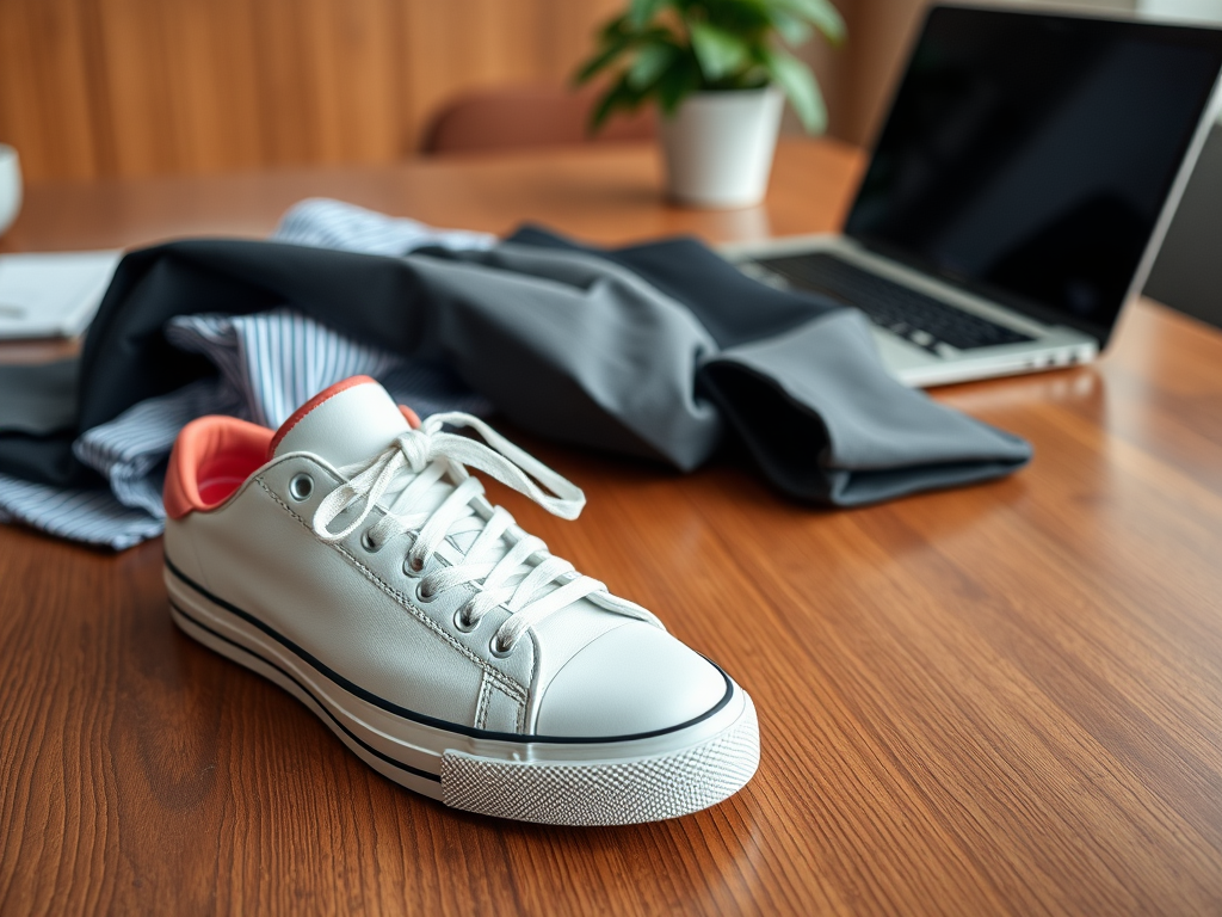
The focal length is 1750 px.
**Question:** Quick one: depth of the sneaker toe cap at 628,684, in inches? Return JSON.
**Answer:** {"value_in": 26.6}

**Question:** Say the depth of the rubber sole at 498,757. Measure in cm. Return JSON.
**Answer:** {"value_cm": 67.3}

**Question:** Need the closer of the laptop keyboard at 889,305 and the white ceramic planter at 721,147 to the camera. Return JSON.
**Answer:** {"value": "laptop keyboard"}

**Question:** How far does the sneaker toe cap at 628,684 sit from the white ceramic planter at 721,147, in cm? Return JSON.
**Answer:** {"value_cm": 91.7}

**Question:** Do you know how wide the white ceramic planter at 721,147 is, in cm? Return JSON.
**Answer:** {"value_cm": 12.8}

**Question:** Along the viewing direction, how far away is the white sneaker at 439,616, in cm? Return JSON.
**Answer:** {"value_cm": 71.0}

